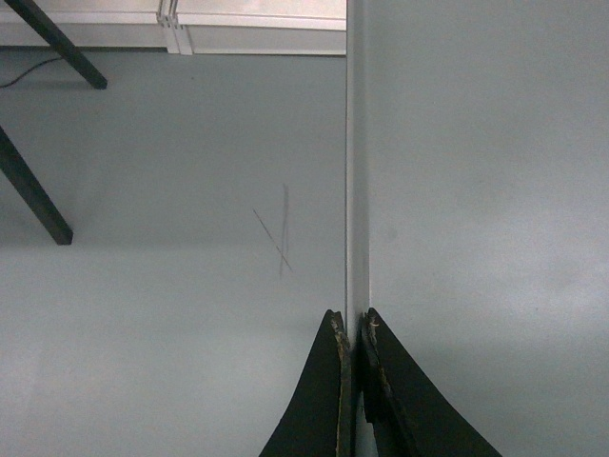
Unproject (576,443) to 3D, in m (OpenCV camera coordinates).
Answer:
(0.071, 0.056, 0.104)

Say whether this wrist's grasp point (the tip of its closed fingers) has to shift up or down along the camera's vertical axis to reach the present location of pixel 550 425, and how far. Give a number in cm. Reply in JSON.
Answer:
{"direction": "down", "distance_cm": 2.8}

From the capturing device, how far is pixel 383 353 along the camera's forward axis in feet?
0.26

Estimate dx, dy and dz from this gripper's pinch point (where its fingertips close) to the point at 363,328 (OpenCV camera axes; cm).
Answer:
(0.2, -0.1, -1.2)

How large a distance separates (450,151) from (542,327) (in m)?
0.06

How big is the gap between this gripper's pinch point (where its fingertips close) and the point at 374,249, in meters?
0.03

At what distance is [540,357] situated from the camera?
106mm

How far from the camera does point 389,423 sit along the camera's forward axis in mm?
73

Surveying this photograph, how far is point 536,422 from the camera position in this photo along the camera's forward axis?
4.01 inches

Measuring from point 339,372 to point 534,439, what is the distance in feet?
0.21

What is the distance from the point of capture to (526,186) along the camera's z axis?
0.12m

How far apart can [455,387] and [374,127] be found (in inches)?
3.32

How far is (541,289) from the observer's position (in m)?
0.11

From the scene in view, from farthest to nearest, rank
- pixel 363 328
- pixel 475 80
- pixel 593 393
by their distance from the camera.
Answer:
pixel 475 80, pixel 593 393, pixel 363 328

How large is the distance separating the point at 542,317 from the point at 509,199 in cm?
3.7

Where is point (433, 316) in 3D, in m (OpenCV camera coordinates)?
(0.032, 0.022, 0.104)

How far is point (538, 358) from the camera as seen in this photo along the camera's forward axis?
0.346ft

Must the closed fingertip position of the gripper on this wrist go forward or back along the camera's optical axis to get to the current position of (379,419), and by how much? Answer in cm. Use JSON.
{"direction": "back", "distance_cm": 2.1}

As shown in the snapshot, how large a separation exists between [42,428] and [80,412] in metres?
0.08

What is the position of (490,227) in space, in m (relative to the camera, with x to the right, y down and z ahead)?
(0.054, -0.003, 0.117)

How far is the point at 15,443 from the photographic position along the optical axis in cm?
82.1

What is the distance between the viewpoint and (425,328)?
0.10 metres

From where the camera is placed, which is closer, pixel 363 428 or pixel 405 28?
pixel 363 428

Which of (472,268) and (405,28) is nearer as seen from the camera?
(472,268)

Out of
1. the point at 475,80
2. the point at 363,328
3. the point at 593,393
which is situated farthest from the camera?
the point at 475,80

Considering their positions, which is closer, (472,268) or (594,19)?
(472,268)

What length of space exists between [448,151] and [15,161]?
0.96 meters
